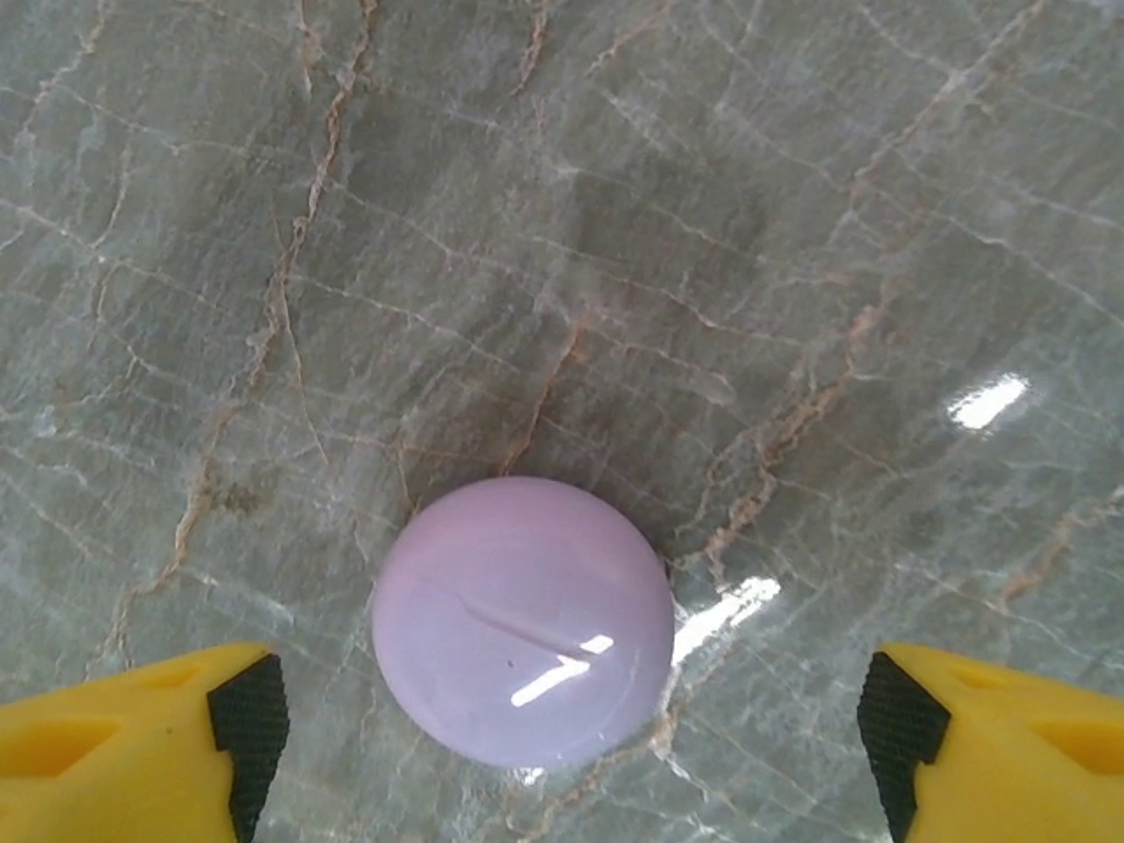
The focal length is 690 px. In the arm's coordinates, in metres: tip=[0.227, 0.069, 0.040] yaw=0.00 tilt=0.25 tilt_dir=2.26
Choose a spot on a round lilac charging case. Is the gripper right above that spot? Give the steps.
Round lilac charging case: pixel (524, 619)
Where the gripper would land: (581, 638)
Offset right in the picture ≈ -0.009 m
Offset up in the picture ≈ 0.003 m
Picture right, in the arm's axes = (cos(yaw), sin(yaw)) = (cos(0.00), sin(0.00)) = (1.000, 0.000)
Picture up, in the arm's axes = (-sin(yaw), cos(yaw)) = (0.000, 1.000)
Move = offset right · picture right + offset up · picture up = -0.009 · (1.000, 0.000) + 0.003 · (0.000, 1.000) = (-0.009, 0.003) m
Target = tip + move = (0.227, 0.069) + (-0.009, 0.003) = (0.218, 0.072) m
Distance to move = √((-0.009)² + 0.003²) = 0.009 m
Lined up (within 0.02 m)? 0.009 < 0.02, so yes
